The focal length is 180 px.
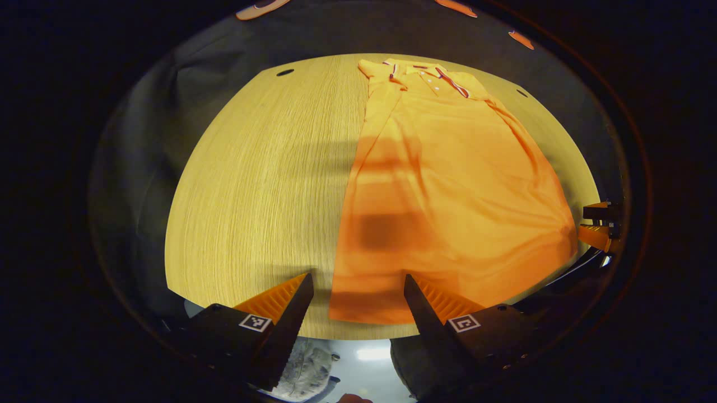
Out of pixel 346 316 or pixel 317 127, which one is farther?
pixel 317 127

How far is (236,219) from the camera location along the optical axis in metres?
0.198

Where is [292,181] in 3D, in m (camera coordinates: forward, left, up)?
(0.213, 0.081, 0.034)

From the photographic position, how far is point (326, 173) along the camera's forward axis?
213 mm

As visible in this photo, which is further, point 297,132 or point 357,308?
point 297,132

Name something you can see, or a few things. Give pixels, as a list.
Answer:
- wooden table (263, 184)
- orange polo shirt (448, 184)

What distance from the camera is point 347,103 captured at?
0.273 metres

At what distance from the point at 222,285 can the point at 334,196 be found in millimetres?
208

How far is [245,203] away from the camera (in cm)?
20.5

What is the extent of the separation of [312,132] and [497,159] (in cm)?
29.1

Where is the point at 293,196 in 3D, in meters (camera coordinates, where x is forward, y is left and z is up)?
(0.204, 0.076, 0.012)

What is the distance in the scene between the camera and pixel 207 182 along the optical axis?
23.0 cm

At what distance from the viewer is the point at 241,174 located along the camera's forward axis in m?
0.225

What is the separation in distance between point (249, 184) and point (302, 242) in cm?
12.5

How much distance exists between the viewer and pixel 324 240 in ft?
0.600

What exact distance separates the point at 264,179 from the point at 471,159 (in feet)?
0.952

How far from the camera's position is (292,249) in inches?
7.10
